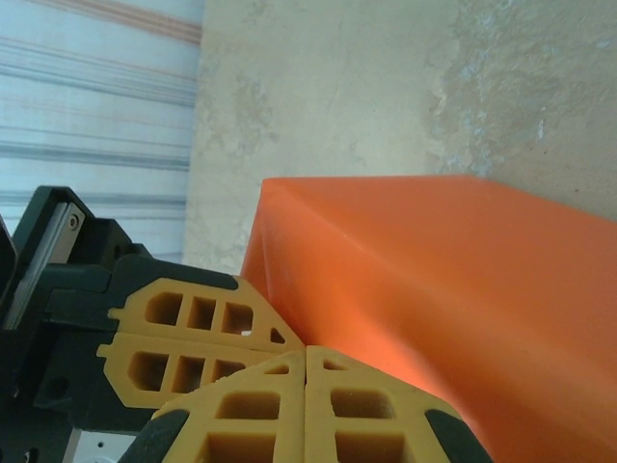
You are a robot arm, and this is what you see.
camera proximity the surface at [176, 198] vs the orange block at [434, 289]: orange block at [434, 289]
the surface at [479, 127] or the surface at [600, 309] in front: surface at [600, 309]
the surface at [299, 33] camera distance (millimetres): 398
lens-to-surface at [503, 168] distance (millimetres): 229
